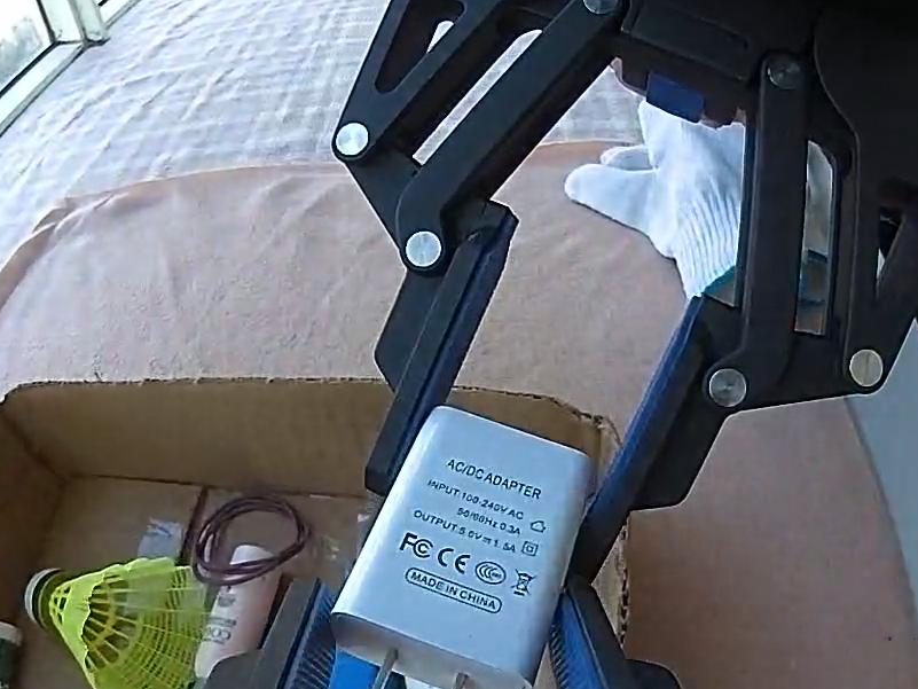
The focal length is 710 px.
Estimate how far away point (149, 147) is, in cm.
52.3
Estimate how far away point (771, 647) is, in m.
0.233
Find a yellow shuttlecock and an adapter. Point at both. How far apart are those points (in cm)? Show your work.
Yellow shuttlecock: at (131, 623), depth ≈ 22.1 cm
Adapter: at (449, 592), depth ≈ 10.5 cm
Difference in the image plane ≈ 11.9 cm
Depth difference = 22.1 - 10.5 = 11.6 cm
Total distance = √(difference in the image plane² + depth difference²) = √(11.9² + 11.6²) = 16.6 cm
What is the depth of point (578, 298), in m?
0.351
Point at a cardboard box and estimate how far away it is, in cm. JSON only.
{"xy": [68, 472], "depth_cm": 30.1}
